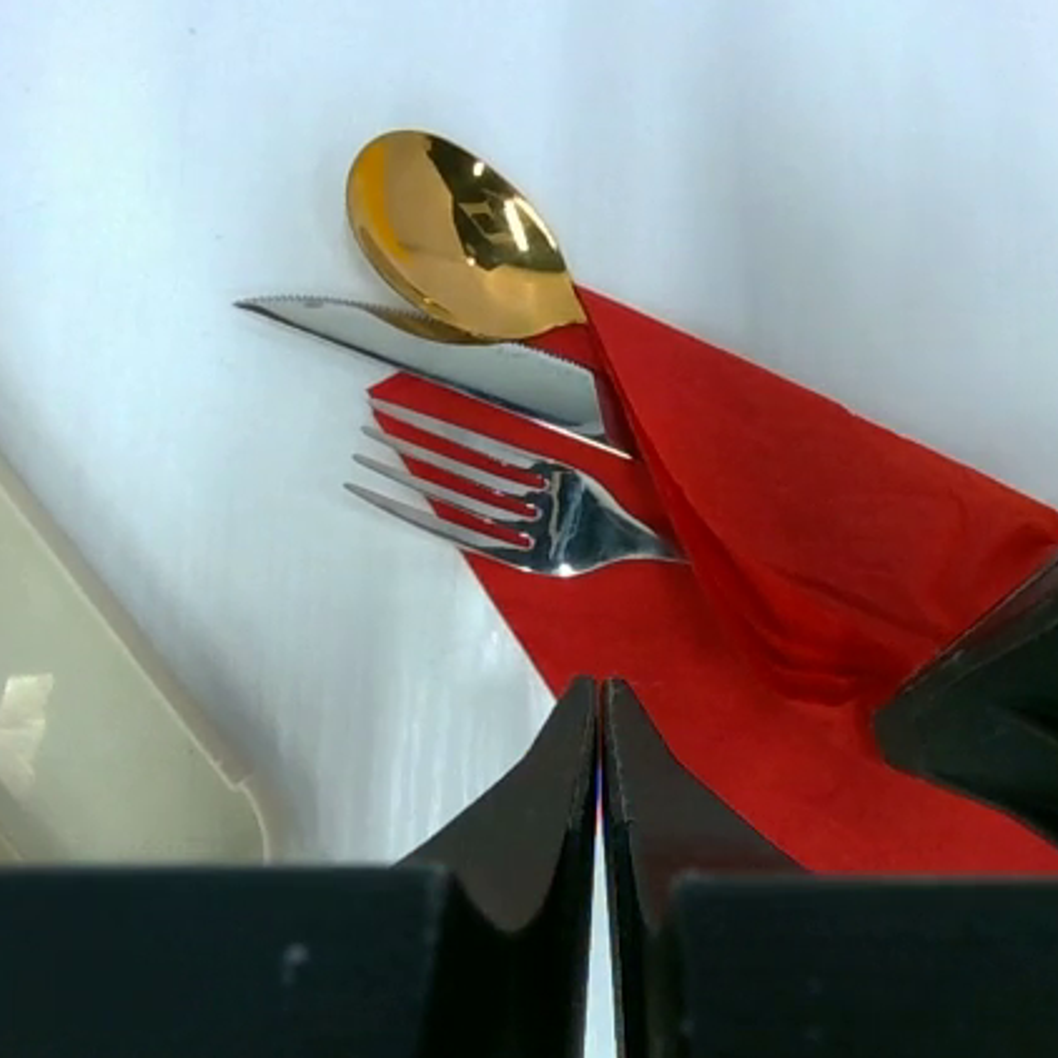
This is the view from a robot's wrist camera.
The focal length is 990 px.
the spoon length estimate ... 53 mm
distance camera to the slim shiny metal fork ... 226 mm
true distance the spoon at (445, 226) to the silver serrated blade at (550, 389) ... 42 mm
